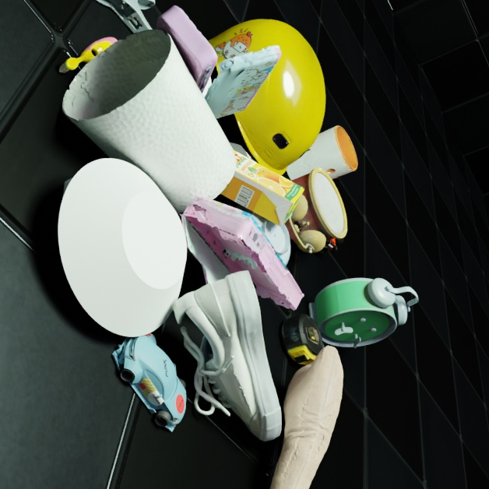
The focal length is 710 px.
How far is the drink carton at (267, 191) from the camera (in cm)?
96.5
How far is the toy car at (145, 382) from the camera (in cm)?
70.4
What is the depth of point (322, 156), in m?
1.20
